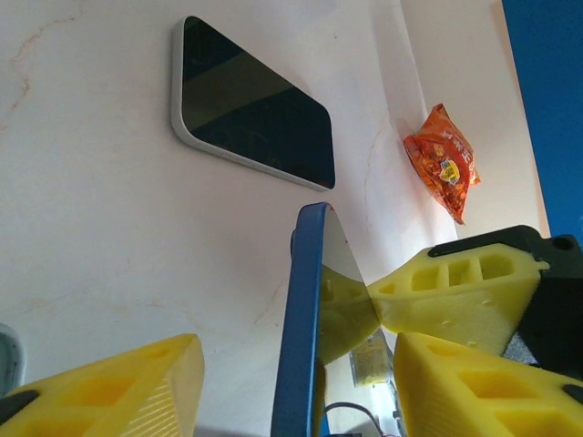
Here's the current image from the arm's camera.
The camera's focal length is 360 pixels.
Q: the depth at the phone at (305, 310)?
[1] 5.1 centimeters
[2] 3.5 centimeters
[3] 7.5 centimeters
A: 3
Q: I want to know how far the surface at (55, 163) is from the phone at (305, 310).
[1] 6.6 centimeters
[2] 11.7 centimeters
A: 2
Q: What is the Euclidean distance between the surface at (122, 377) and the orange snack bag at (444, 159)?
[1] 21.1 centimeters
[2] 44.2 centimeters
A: 2
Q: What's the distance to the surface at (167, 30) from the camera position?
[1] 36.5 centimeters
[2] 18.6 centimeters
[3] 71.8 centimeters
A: 2
